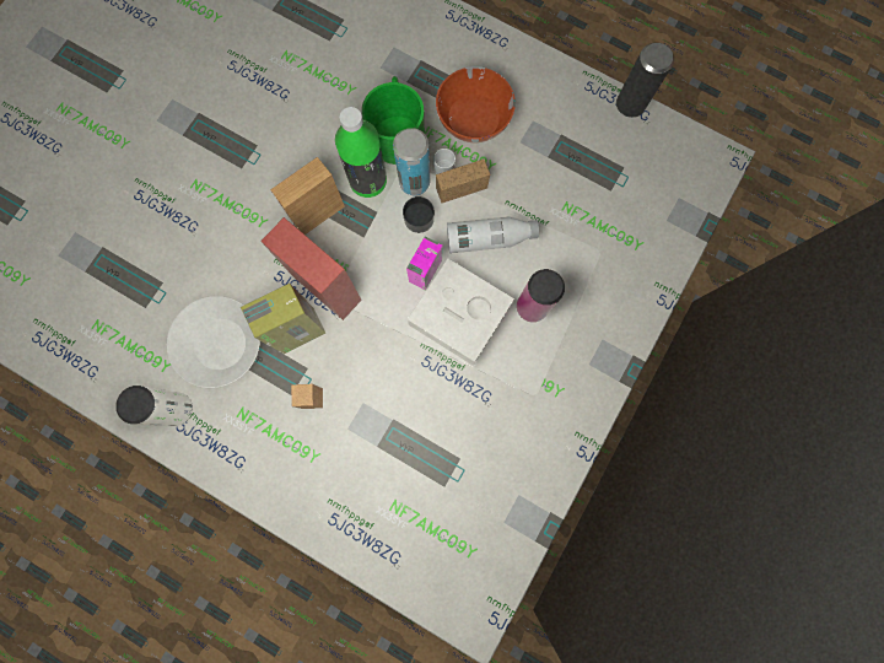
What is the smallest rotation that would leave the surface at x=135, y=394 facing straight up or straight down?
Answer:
3°
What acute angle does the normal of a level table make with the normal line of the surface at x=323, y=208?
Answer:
90°
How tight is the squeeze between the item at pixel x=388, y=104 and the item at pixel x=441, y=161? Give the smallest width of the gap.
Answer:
3.2 centimetres
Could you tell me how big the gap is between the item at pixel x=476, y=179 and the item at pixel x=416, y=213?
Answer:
2.0 centimetres
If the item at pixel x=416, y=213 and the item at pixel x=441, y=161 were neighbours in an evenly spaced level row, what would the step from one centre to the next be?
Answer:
9.9 centimetres
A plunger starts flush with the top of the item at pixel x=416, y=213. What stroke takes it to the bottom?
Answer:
2.4 centimetres
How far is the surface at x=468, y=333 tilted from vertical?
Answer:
90°
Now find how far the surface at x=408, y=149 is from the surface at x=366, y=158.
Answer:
6.3 centimetres
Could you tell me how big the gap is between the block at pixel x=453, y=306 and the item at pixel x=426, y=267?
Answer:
0.8 centimetres
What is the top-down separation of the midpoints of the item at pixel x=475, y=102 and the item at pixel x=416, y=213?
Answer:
20.8 centimetres
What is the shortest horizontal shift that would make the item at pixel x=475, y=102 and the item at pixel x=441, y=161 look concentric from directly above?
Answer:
10.9 centimetres
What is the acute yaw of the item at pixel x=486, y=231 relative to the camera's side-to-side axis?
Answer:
6°
